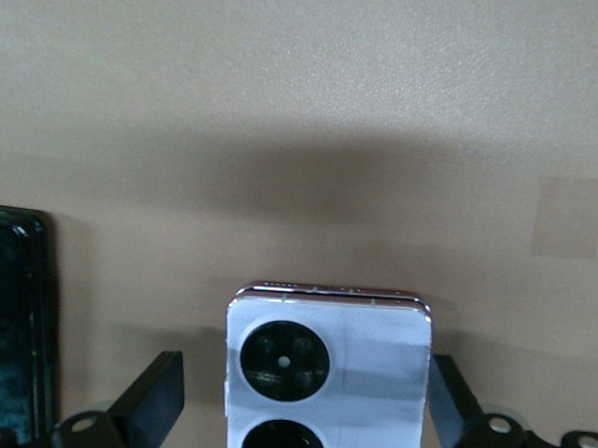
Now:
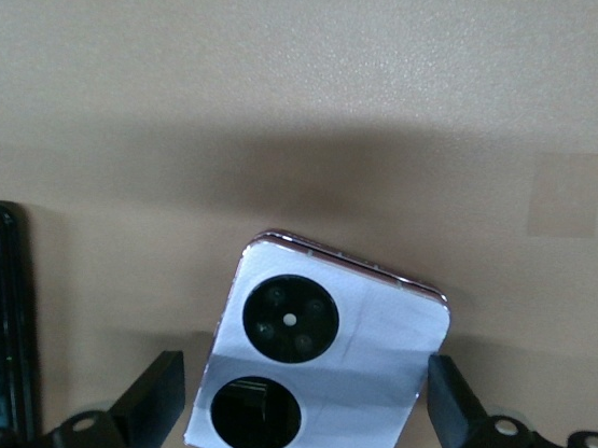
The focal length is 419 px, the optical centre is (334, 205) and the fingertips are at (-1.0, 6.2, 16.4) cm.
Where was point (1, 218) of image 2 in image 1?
[32, 225]
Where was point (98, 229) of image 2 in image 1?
[120, 238]
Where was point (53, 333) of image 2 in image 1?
[74, 335]
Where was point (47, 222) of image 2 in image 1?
[74, 230]
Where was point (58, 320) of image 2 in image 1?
[80, 322]
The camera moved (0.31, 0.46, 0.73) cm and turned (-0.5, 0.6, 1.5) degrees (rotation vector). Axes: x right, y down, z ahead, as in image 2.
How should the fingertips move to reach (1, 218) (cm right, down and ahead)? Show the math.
Match in image 1: (32, 225)
Lens distortion: small
Corrected for the turn = (32, 225) rotated by (0.5, -0.6, -1.5) degrees = (26, 229)
Parallax in x = 26 - 1 = 25 px
Pixels from centre = 26 - 334 = -308 px
Depth = (focal length × move right - pixels from centre × move ahead) / parallax = (419 × 0.31 - (-308) × 0.73) / 25 = (129.89 - (-224.84)) / 25 = 354.73 / 25 = 14.2 cm
Right of the camera = (x - centre x) × depth / focal length = (1 - 334) × 14.2 / 419 = -11.3 cm
Down from the camera = (y - centre y) × depth / focal length = (218 - 205) × 14.2 / 419 = 0.4 cm
From the fingertips = (right, down, depth) - fingertips = (-11.3, 0.4, 14.2) - (-1.0, 6.2, 16.4) = (-10.3, -5.8, -2.2) cm
Would closing now pinch that exact spot? no
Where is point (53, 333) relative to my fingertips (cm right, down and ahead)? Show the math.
Match in image 1: (74, 335)
Lens distortion: small
Corrected for the turn = (74, 335) rotated by (0.5, -0.6, -1.5) degrees = (72, 339)
Parallax in x = 72 - 53 = 19 px
Pixels from centre = 72 - 334 = -262 px
Depth = (focal length × move right - pixels from centre × move ahead) / parallax = (419 × 0.31 - (-262) × 0.73) / 19 = (129.89 - (-191.26)) / 19 = 321.15 / 19 = 16.9 cm
Right of the camera ≈ -11.5 cm
Down from the camera ≈ 5.2 cm
From the fingertips = (right, down, depth) - fingertips = (-11.5, 5.2, 16.9) - (-1.0, 6.2, 16.4) = (-10.5, -1.0, 0.5) cm
Would closing now pinch that exact spot? no
